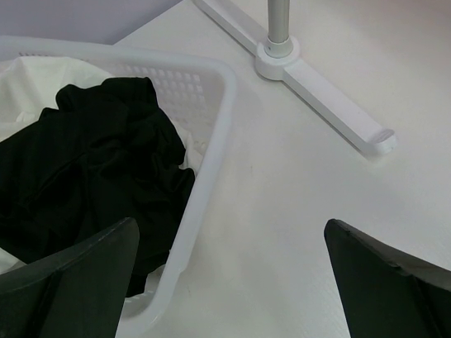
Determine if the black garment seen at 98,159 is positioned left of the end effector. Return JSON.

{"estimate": true}

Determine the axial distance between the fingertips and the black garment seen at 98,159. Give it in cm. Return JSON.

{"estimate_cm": 11.0}

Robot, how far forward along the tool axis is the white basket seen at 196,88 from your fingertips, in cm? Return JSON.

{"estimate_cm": 22.4}

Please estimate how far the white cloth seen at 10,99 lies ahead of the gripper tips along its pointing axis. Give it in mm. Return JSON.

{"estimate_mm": 210}

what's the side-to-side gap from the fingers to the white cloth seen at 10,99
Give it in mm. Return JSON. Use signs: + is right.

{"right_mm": -245}

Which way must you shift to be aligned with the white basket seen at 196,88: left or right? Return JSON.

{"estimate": "left"}

